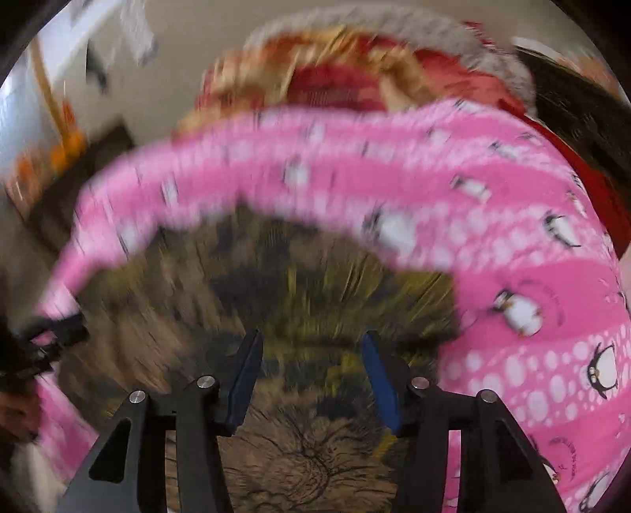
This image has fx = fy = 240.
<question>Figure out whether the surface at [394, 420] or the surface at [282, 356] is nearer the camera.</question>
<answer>The surface at [394, 420].</answer>
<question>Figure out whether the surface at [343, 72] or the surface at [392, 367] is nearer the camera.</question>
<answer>The surface at [392, 367].</answer>
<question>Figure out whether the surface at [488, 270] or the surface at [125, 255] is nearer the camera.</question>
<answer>The surface at [488, 270].</answer>
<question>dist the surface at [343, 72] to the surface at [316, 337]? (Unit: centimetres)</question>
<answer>68 centimetres.</answer>
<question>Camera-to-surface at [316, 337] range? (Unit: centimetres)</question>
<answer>17 centimetres.</answer>
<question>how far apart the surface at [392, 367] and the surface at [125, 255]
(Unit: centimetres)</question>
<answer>39 centimetres.</answer>
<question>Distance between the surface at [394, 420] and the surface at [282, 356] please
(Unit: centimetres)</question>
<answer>12 centimetres.</answer>
